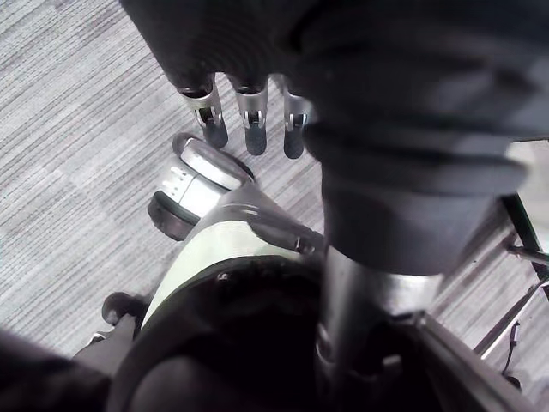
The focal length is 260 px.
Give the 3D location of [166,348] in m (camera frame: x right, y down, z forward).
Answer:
(-0.049, 0.057, 0.111)

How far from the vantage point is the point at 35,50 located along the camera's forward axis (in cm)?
48.9

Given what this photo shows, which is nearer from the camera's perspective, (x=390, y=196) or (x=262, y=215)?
(x=390, y=196)

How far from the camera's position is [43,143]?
20.30 inches

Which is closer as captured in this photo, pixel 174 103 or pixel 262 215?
pixel 262 215

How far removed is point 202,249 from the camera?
0.18 metres

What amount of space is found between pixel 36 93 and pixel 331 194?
69.1 cm

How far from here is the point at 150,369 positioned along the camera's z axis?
103 millimetres

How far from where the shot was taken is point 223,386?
0.299 feet

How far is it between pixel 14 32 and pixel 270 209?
0.66 metres

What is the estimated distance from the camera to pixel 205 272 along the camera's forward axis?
0.476 feet

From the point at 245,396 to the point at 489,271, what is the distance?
110.3 centimetres

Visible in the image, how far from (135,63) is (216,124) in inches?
19.76

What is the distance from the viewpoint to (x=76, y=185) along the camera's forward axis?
54.1 centimetres

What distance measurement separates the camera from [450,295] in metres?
0.88

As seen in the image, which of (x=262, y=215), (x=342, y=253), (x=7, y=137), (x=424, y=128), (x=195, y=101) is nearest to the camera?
(x=424, y=128)

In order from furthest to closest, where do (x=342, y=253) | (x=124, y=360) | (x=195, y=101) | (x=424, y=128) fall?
(x=195, y=101), (x=124, y=360), (x=342, y=253), (x=424, y=128)

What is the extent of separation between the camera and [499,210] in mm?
856

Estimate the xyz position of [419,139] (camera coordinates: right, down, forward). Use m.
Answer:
(0.029, -0.016, 0.055)

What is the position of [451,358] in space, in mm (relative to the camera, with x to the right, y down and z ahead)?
(44, 37, 68)

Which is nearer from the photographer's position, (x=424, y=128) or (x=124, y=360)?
(x=424, y=128)

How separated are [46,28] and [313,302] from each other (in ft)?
2.34

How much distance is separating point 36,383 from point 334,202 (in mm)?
102
